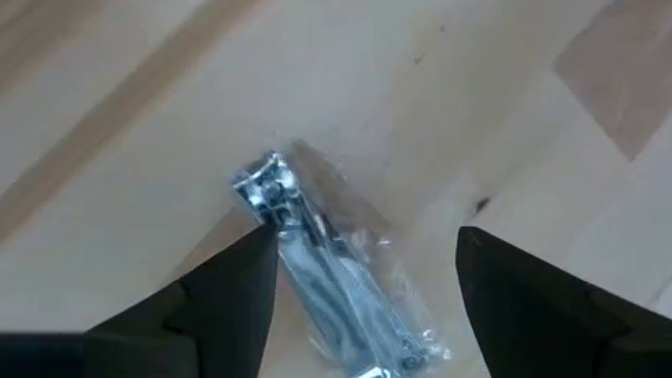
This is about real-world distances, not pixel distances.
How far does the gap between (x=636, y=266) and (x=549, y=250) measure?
0.036m

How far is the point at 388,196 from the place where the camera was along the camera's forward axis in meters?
0.130

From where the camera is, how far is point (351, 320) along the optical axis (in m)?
0.123

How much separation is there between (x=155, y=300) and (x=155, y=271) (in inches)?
1.94

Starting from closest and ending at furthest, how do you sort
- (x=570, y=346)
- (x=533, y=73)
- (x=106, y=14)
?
(x=570, y=346)
(x=106, y=14)
(x=533, y=73)

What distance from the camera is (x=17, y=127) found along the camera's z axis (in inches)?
4.02

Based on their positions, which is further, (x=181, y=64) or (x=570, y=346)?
(x=181, y=64)

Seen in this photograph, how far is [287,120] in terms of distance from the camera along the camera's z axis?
119 mm

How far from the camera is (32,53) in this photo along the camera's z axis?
10.1 cm

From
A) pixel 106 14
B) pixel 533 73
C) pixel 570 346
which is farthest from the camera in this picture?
pixel 533 73

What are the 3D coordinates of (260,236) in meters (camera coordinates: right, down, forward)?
(-0.017, 0.010, 0.098)

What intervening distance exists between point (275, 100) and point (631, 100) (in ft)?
0.393

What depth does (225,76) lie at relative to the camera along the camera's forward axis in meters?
0.114

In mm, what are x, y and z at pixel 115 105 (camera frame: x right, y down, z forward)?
(-54, -20, 107)

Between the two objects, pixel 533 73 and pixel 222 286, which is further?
pixel 533 73

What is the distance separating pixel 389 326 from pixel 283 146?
58 millimetres

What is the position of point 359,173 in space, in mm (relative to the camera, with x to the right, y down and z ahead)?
(6, -5, 126)

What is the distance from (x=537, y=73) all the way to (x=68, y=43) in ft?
0.433

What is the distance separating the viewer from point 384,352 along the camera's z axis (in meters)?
0.128

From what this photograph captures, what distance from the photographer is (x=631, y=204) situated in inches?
6.05

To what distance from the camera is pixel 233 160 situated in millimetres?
116

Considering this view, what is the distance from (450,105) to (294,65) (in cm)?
4.8
